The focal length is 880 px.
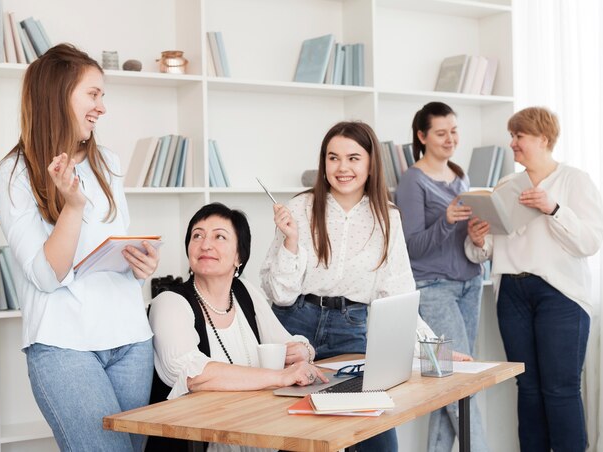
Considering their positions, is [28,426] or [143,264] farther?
[28,426]

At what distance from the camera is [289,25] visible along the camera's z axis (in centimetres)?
423

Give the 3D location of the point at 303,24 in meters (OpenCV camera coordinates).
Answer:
(0.01, -0.98, 4.27)

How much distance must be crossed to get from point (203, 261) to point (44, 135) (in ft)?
2.03

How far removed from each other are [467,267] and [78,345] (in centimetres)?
224

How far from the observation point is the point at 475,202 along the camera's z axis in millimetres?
3632

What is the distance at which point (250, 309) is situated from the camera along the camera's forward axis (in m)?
2.66

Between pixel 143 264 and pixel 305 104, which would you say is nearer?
pixel 143 264

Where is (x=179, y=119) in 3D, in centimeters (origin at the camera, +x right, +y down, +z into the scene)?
(-54, -47, 390)

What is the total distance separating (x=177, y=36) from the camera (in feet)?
12.8

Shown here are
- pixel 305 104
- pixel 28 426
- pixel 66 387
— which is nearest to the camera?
pixel 66 387

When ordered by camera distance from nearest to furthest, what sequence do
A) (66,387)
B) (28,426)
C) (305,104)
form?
(66,387) → (28,426) → (305,104)

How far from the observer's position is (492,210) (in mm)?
3654

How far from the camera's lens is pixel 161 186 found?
3.66 m

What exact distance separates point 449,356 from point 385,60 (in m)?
2.45

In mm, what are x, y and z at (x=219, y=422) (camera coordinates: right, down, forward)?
(-178, 427, 1913)

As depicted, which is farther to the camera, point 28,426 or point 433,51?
point 433,51

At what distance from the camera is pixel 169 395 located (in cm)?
227

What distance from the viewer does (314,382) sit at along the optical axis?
91.7 inches

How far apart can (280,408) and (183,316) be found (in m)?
0.46

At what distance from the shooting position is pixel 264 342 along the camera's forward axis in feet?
8.71

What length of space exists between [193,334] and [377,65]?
2449mm

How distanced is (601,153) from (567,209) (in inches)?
34.5
